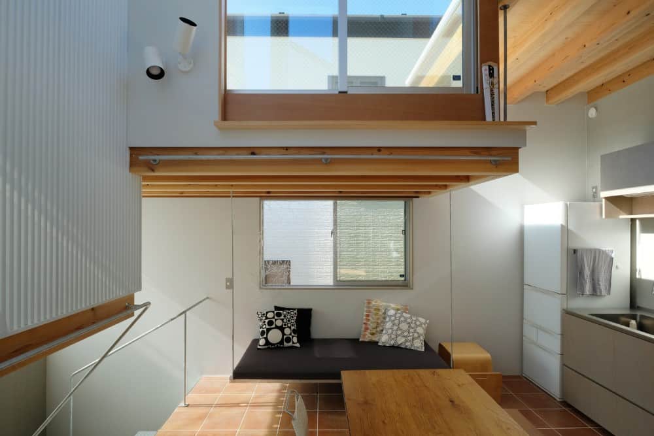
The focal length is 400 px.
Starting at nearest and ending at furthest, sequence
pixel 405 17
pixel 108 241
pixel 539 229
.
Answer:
pixel 108 241 → pixel 405 17 → pixel 539 229

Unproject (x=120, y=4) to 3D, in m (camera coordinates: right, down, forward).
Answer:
(-1.20, -1.24, 2.32)

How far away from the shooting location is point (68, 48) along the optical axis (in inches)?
73.1

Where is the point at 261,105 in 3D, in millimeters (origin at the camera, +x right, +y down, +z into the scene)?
(-411, -703, 2494)

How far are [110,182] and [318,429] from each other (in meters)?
2.61

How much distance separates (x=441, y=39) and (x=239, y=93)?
4.44 feet

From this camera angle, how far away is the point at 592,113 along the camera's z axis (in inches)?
172

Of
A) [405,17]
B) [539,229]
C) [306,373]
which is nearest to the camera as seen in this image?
[405,17]

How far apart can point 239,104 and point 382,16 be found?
1066 millimetres

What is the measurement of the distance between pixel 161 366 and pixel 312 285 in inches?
79.2

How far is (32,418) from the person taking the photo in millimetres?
4633

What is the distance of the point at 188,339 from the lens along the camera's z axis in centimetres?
470

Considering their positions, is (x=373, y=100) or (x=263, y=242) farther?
(x=263, y=242)

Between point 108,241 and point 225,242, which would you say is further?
point 225,242

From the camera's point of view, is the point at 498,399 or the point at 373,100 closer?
the point at 373,100

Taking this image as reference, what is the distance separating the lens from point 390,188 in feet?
12.0

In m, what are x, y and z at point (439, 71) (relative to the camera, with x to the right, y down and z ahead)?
(0.73, -0.95, 2.58)

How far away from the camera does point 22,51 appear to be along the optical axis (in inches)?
61.5

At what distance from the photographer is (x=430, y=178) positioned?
10.0ft

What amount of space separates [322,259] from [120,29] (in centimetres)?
314

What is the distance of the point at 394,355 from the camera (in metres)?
3.96

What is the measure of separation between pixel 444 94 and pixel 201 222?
3.22 m

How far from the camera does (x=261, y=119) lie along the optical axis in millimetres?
2508
